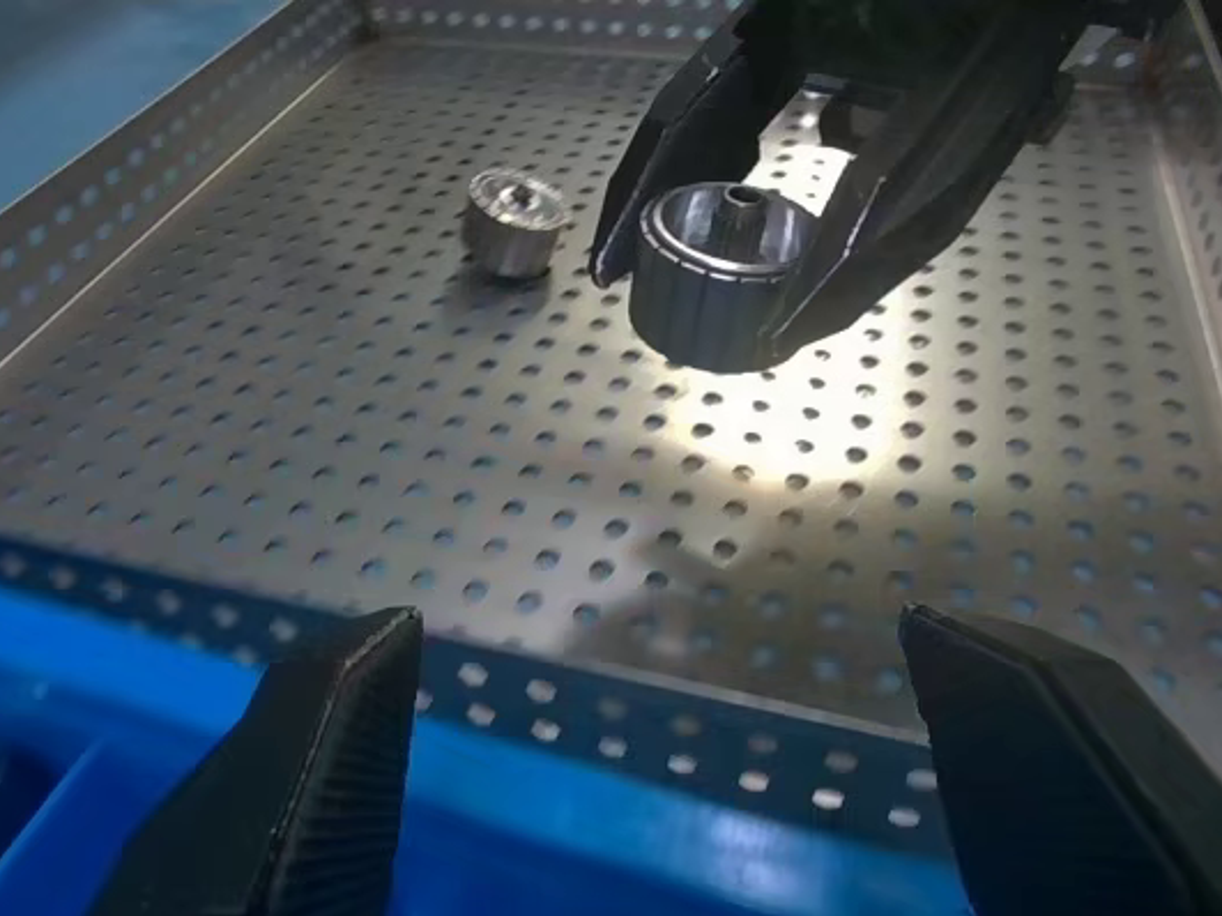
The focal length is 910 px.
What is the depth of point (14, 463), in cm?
28.1
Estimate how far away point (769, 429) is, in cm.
27.3
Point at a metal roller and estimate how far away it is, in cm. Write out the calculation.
Location: (719, 252)
Opposite edges: (692, 363), (737, 185)
Apparent size = √((737 − 692)² + (363 − 185)²) = 184 px
Physical size ≈ 3.6 cm
Depth = focal length × physical size ÷ apparent size = 910 × 3.6 ÷ 184 = 17.8 cm
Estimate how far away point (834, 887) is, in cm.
11.8
